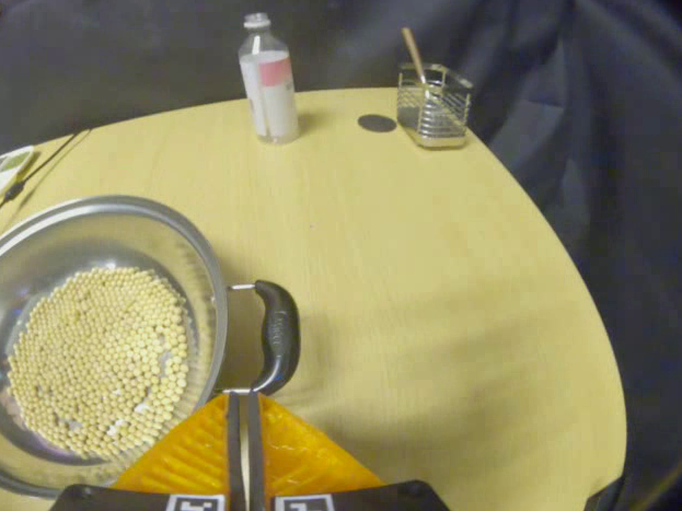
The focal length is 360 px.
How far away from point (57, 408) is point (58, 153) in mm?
532

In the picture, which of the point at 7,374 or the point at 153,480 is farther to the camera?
the point at 7,374

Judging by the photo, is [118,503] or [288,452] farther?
[288,452]

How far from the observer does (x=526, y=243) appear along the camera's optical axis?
33.9cm

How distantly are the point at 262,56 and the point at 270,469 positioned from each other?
429mm

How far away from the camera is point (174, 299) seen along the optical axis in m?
0.27

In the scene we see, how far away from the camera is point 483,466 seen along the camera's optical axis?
0.651 feet

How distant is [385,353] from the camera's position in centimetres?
25.8

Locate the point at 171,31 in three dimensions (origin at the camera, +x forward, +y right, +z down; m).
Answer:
(0.410, -0.237, -0.416)

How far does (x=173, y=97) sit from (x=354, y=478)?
0.65 meters

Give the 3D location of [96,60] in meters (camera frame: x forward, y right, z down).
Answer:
(0.406, -0.381, -0.390)

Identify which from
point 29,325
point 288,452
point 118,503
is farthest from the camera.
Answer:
point 29,325

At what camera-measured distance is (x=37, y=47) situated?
331 millimetres

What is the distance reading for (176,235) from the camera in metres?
0.24

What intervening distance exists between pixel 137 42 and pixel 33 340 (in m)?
0.53

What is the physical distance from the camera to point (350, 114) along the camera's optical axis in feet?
1.67

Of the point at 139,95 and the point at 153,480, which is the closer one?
the point at 153,480

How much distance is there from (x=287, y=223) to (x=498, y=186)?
0.863ft

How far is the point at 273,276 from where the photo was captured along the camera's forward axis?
304mm

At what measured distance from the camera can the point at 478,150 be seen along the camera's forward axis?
1.472 ft

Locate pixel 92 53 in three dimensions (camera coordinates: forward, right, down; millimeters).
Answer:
(391, -383, -402)

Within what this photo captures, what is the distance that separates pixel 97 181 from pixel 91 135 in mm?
201

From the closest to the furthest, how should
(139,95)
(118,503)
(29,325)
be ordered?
(118,503) → (29,325) → (139,95)
